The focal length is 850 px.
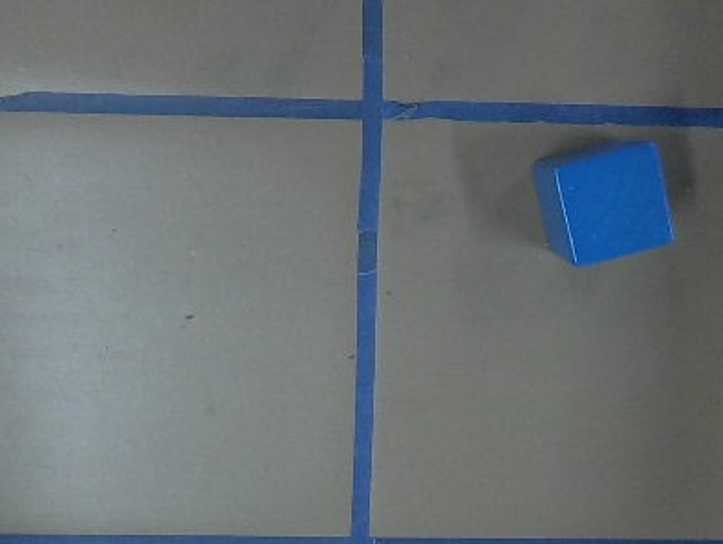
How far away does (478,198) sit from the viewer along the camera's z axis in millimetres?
442

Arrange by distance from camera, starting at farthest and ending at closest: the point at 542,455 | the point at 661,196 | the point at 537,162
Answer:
the point at 542,455 > the point at 537,162 > the point at 661,196

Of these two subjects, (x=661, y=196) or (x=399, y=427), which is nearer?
(x=661, y=196)

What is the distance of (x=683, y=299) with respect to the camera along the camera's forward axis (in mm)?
453

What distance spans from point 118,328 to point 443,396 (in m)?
0.177

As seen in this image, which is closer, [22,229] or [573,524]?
[22,229]

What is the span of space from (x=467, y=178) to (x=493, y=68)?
2.22 inches

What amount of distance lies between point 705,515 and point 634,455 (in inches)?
2.21

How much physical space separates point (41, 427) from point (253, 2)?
250mm

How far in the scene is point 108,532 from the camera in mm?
471

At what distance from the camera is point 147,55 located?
0.429 metres

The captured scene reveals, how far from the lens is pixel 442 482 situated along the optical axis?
46.8 cm

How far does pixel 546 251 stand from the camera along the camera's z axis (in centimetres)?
44.8

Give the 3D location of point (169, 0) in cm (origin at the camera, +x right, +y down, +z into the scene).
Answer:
(-9.5, -13.4, 42.5)

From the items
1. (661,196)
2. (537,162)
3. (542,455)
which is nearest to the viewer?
(661,196)

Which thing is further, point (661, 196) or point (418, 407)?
point (418, 407)

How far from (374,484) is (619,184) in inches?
8.18

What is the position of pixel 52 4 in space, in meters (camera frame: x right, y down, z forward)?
(-0.152, -0.132, 0.424)

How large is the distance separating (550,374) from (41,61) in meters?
0.308

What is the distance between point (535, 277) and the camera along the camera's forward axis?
0.450 metres

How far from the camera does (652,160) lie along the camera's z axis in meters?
0.393

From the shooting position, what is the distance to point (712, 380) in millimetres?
461

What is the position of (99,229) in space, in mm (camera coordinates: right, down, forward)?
(-135, -22, 443)
